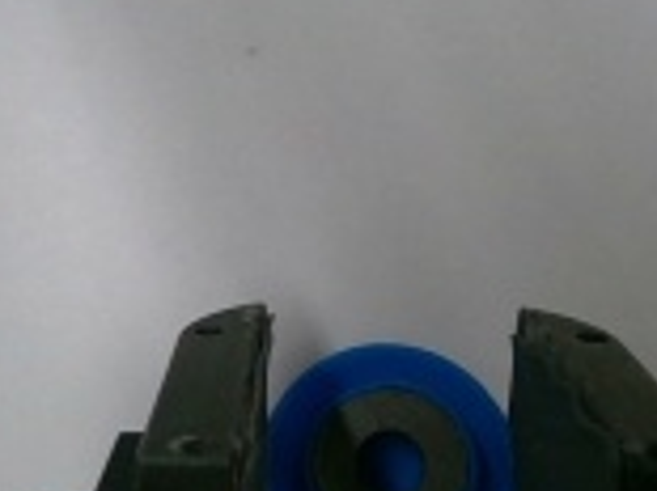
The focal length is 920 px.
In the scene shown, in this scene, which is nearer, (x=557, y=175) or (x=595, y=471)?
(x=595, y=471)

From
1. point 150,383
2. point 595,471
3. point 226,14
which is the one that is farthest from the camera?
point 226,14

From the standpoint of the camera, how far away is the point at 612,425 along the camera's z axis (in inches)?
2.82

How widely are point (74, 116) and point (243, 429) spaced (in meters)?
0.072

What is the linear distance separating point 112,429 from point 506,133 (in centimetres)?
6.7

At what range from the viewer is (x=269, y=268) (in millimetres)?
122

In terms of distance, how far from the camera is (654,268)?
0.123 metres

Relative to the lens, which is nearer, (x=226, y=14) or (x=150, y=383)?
(x=150, y=383)

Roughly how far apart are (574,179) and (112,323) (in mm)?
65

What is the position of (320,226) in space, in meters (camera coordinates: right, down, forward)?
(-0.001, -0.002, 0.124)

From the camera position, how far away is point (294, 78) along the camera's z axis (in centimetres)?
13.4

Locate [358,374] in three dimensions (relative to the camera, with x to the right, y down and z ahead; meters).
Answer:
(0.003, 0.013, 0.089)

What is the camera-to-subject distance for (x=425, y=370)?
9.0cm

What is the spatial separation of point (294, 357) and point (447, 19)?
0.188 ft

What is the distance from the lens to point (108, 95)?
0.435 ft

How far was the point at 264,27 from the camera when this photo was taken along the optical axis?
0.453 ft

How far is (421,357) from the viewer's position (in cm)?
9.0

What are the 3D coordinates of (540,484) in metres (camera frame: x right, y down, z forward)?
(0.019, 0.022, 0.084)

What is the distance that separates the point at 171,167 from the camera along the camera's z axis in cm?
12.8

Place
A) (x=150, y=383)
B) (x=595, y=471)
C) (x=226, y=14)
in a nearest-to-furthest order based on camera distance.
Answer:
(x=595, y=471) < (x=150, y=383) < (x=226, y=14)

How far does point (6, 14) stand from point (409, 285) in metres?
0.072

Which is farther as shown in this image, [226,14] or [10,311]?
[226,14]
